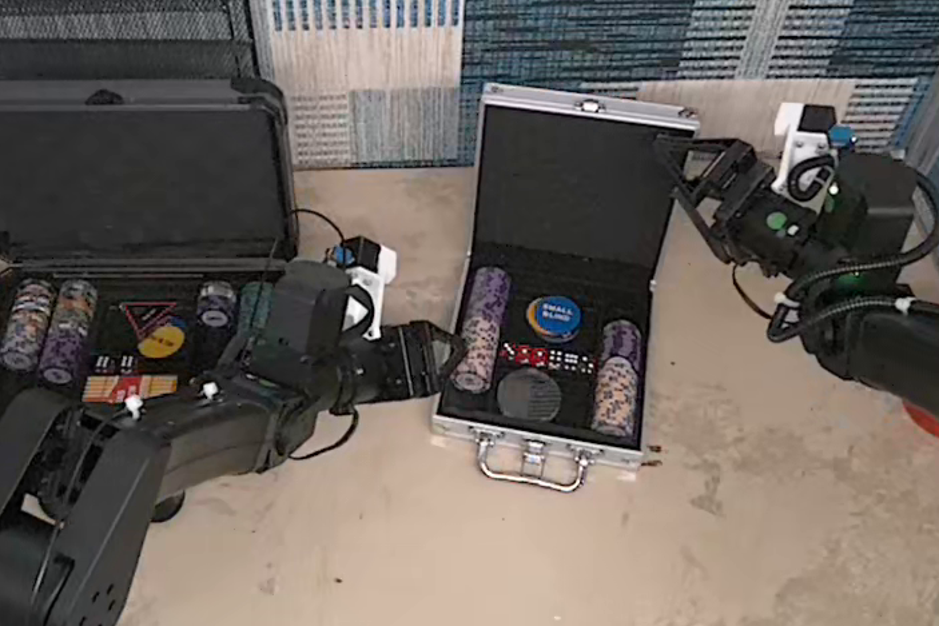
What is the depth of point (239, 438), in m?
0.69
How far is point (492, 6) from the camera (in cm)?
109.9
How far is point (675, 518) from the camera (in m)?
0.95
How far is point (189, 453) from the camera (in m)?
0.62
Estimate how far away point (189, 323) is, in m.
1.07
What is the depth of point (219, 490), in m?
0.97
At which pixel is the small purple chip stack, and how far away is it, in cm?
(215, 306), 105.8 cm
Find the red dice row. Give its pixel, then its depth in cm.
(513, 351), 104.1 cm
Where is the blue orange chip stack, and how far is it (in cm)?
(19, 349), 102.2 cm
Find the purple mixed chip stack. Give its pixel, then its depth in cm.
(63, 350), 102.1 cm
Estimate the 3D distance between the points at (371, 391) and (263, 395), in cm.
15.3
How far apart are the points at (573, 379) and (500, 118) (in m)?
0.28
